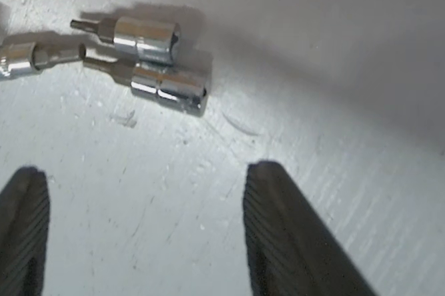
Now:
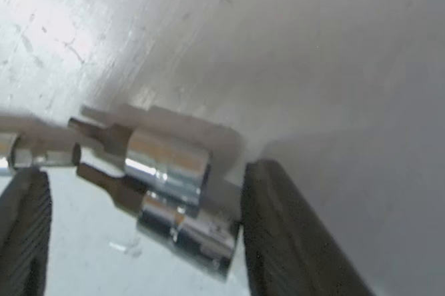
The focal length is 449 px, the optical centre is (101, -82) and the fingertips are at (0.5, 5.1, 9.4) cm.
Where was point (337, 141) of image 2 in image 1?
[268, 2]
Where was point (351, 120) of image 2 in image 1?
out of view
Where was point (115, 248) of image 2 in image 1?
[117, 123]
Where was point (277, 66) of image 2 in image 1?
out of view
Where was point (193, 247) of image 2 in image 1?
[174, 94]
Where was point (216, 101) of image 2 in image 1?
out of view
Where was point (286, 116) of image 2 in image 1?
out of view
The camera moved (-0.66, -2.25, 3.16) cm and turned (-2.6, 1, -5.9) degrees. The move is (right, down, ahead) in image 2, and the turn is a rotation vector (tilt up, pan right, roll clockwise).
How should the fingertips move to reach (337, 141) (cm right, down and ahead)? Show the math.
Match in image 1: (268, 2)
Lens distortion: small
Corrected for the turn = (268, 2) rotated by (2.6, -1, 5.9) degrees = (250, -3)
Parallax in y = -3 - 141 = -144 px
Pixels from centre = -3 - (-82) = 79 px
Depth = (focal length × move down - pixels from centre × move ahead) / parallax = (449 × (-2.25) - 79 × 3.16) / (-144) = (-1010.25 - 249.64) / (-144) = -1259.89 / (-144) = 8.7 cm
Right of the camera ≈ 4.6 cm
Down from the camera ≈ 4.0 cm
From the fingertips = (right, down, depth) - fingertips = (4.6, 4.0, 8.7) - (0.5, 5.1, 9.4) = (4.1, -1.1, -0.7) cm
Between the fingers? maybe
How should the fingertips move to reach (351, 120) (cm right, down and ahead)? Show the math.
Match in image 1: out of view, so can't triangulate
Depth by eye ≈ 9.0 cm
Right of the camera ≈ 5.0 cm
Down from the camera ≈ 3.8 cm
From the fingertips = (right, down, depth) - fingertips = (5.0, 3.8, 9.0) - (0.5, 5.1, 9.4) = (4.5, -1.3, -0.4) cm
Between the fingers? maybe
